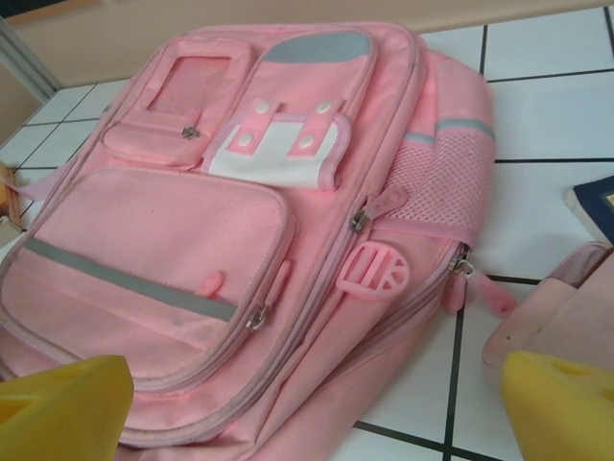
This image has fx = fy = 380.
please estimate depth for the point at 557,227
Report lengths in cm.
Answer: 23.8 centimeters
The point at 445,421 vs the point at 96,232: is the first one nearer the camera?
Answer: yep
Report the depth value at the point at 492,376. Report lengths in cm.
Answer: 19.0 centimeters
What's the z-distance of the point at 578,165 from the camera? Report lengths in cm.
Answer: 25.9 centimeters
I want to know how far the point at 97,147 is from the camera. Report lengths in cm.
Answer: 34.5 centimeters
What depth does the camera see the point at 553,100 at? Report lengths in cm.
Answer: 30.1 centimeters
Checking: how far is the point at 553,100 from the point at 445,421? Report lengths in cm.
Answer: 26.3 centimeters
I'd like to know the distance between the point at 578,165 and the point at 492,376. Report lengths in cm.
Answer: 16.6 centimeters
